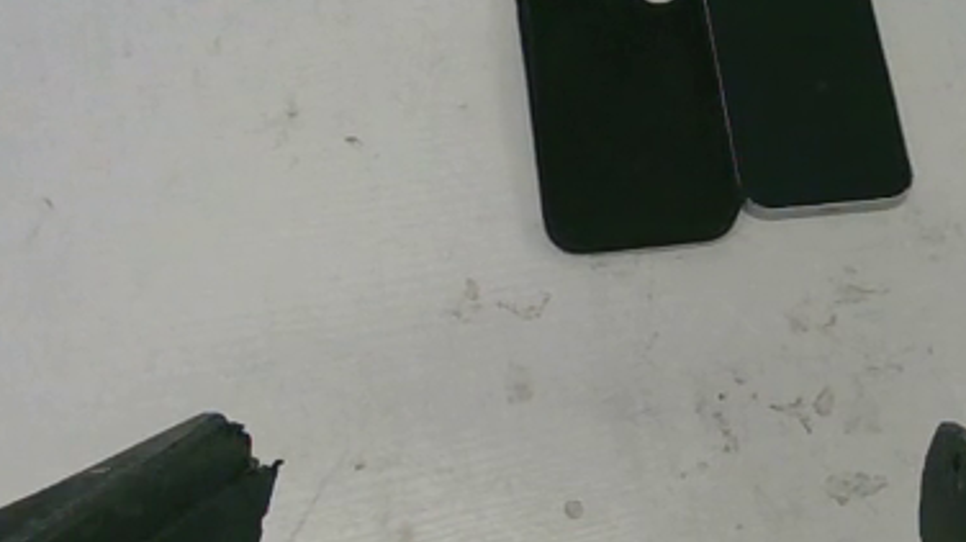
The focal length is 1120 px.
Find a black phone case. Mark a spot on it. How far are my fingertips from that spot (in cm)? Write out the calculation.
Where the fingertips would meet: pixel (580, 441), depth ≈ 14.9 cm
Black phone case: pixel (620, 62), depth ≈ 45.0 cm
Ahead = object depth - fingertip depth = 45.0 - 14.9 = 30.1 cm
Right of the fingertips ≈ 0.6 cm
Down from the fingertips ≈ -11.8 cm
Total distance = √(ahead² + right² + down²) = √(30.1² + 0.6² + (-11.8)²) = 32.3 cm
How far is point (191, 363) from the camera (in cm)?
39.9
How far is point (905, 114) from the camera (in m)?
0.455
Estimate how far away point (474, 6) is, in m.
0.460
